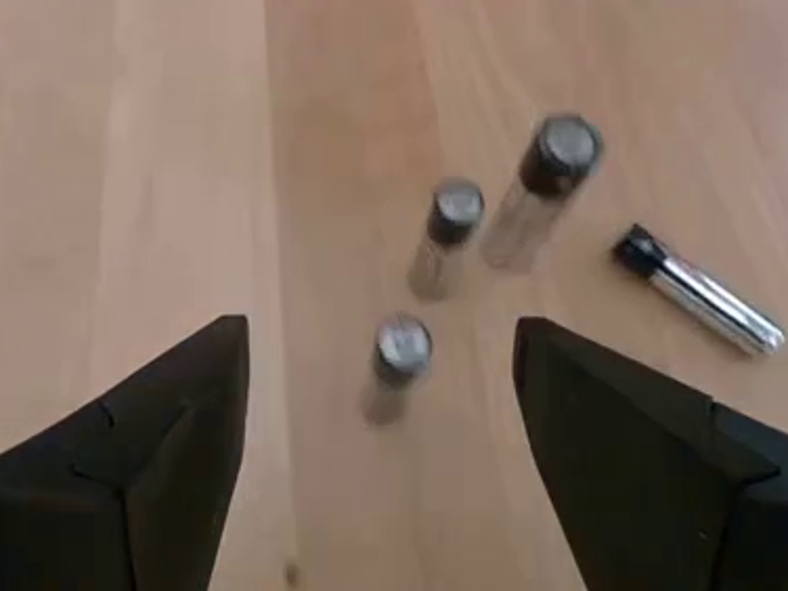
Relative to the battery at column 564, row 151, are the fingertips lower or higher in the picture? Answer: Lower.
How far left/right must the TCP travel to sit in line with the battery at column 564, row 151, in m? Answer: 0.036 m right.
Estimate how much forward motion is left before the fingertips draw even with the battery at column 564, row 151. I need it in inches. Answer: Roughly 1.5 in.
